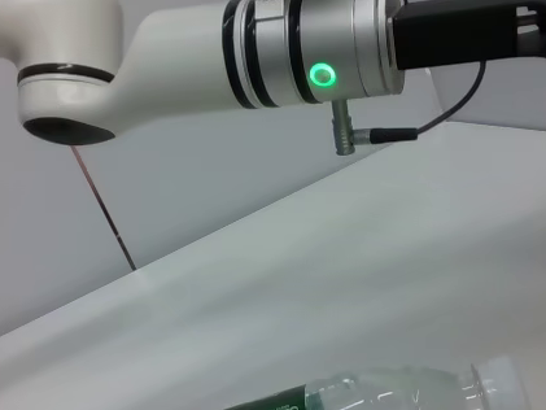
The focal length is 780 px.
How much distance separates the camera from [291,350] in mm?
549

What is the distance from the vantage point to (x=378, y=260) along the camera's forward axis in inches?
25.19

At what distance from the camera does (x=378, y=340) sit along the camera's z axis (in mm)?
515

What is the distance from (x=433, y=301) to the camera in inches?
21.11

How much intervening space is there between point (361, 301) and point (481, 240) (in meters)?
0.106

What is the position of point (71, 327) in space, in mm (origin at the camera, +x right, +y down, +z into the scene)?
(-196, 120, 770)

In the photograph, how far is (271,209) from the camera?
35.07 inches

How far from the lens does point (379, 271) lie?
617mm

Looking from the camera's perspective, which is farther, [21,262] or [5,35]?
[21,262]

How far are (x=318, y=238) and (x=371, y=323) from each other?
21.1 centimetres

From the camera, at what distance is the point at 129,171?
85.6 centimetres

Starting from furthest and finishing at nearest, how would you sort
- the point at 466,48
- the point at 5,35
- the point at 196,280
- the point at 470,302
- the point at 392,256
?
the point at 196,280 → the point at 392,256 → the point at 470,302 → the point at 5,35 → the point at 466,48

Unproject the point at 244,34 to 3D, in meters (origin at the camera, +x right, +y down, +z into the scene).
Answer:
(-0.014, -0.086, 0.402)

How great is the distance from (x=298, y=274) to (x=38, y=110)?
30.0 centimetres

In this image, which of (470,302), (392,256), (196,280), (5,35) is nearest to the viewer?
(5,35)

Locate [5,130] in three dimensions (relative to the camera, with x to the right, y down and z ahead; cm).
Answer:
(-27.0, -7.5, 81.1)

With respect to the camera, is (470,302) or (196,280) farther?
(196,280)

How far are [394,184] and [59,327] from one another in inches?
14.43

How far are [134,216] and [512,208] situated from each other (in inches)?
16.50

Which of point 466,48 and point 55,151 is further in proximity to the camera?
point 55,151

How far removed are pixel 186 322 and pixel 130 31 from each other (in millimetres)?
327

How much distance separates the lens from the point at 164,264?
850 millimetres

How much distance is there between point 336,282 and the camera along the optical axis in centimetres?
63.0
